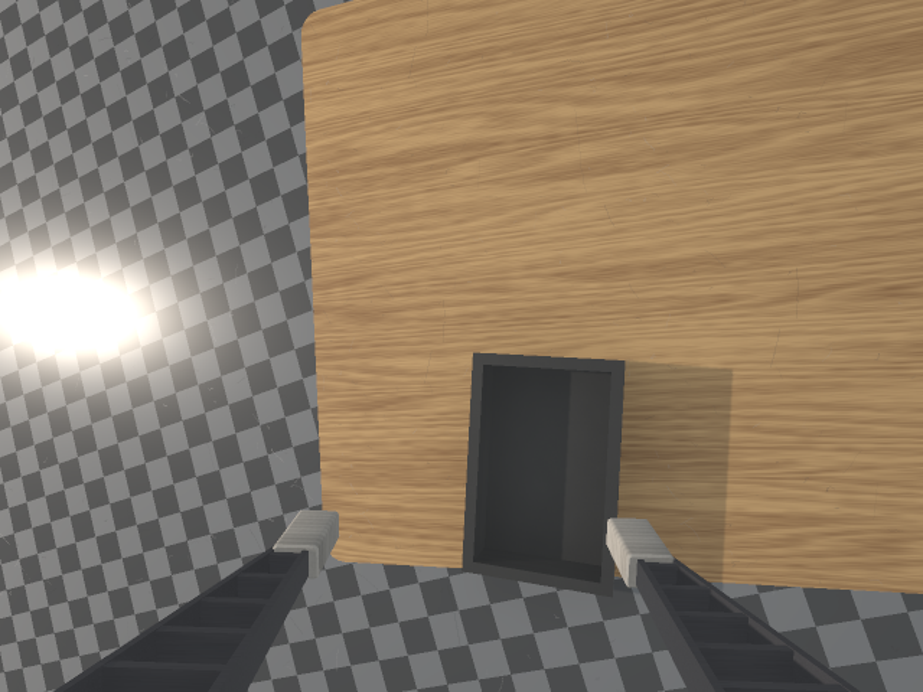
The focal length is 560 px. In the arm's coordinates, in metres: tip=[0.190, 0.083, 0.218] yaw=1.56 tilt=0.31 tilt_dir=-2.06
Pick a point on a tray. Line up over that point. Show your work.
Tray: pixel (542, 469)
Spot straight below the gripper: (549, 446)
Offset right in the image ~ -0.003 m
Offset up in the image ~ -0.012 m
Image right, in the arm's axes = (cos(yaw), sin(yaw)) = (cos(1.56), sin(1.56)) = (0.011, 1.000)
Image up, in the arm's axes = (-sin(yaw), cos(yaw)) = (-1.000, 0.011)
Move = offset right * image right + offset up * image up = -0.003 * (0.011, 1.000) + (-0.012) * (-1.000, 0.011) = (0.012, -0.003) m
Goal = tip + move = (0.190, 0.083) + (0.012, -0.003) = (0.202, 0.080) m
Length of the move = sqrt(0.012**2 + (-0.003)**2) = 0.012 m
Lined up already (within 0.02 m)? 0.012 < 0.02, so yes
